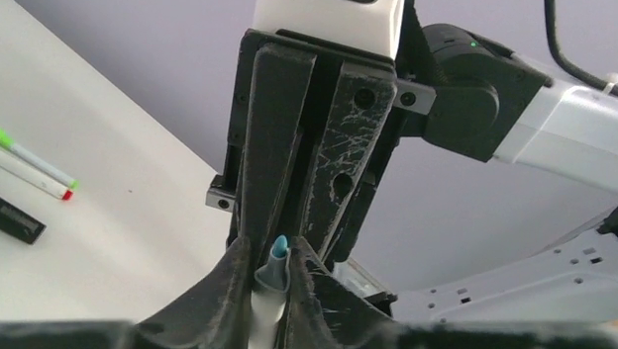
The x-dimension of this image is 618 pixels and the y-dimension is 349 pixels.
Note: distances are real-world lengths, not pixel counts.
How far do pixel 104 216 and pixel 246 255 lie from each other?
0.372 meters

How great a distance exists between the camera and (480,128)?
25.1cm

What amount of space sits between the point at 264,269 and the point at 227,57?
0.543 m

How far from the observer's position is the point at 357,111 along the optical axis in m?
0.157

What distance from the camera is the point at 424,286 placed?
0.770 m

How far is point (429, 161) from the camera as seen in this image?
2.207 ft

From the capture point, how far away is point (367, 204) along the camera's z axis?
19.8cm

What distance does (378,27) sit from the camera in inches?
6.42

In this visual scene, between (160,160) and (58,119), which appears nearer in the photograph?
(58,119)

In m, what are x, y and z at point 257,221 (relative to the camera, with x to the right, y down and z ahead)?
(-0.019, 0.018, 0.159)

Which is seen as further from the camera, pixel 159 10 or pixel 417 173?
pixel 417 173

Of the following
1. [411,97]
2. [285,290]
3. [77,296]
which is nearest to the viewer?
[285,290]

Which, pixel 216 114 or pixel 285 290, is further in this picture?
pixel 216 114

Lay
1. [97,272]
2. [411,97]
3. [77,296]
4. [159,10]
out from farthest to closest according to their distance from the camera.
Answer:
[159,10], [97,272], [77,296], [411,97]

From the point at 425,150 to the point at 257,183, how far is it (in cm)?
54.3

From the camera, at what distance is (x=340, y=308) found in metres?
0.085

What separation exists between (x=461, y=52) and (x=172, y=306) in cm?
21.6

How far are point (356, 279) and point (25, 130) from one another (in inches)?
20.90

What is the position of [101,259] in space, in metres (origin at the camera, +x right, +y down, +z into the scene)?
(-0.204, 0.083, 0.397)

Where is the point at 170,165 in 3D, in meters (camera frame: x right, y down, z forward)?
(-0.192, -0.012, 0.578)

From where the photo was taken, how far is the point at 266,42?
0.161m

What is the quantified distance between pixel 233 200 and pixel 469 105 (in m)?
0.140

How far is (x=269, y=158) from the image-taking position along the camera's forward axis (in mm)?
160
